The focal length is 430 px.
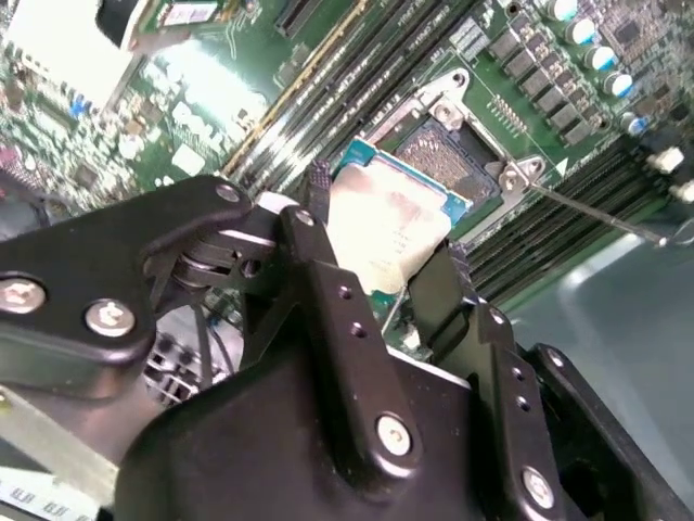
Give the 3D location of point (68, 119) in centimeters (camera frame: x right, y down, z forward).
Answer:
(-13.4, -6.7, 20.6)

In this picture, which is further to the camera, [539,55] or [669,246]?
[669,246]

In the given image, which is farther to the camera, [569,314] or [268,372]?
[569,314]

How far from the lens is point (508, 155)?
0.198 meters

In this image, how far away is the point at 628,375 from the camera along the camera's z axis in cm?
17.6

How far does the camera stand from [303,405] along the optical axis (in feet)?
0.221

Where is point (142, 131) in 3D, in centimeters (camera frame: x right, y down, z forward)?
(-9.8, -6.1, 20.7)

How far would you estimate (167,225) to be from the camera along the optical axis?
0.084 meters

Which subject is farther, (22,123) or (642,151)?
(22,123)

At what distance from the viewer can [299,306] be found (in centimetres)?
8.6

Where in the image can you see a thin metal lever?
(588,210)

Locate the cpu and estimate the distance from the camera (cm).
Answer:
[382, 223], 14.4 cm

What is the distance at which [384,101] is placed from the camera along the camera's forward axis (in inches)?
7.42

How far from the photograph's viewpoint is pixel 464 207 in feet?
0.475

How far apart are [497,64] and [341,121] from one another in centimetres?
7.0

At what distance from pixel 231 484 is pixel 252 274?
0.195 ft

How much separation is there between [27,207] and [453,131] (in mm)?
236

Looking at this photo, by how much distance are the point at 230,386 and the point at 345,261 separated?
0.292 feet

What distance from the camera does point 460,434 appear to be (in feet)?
0.256
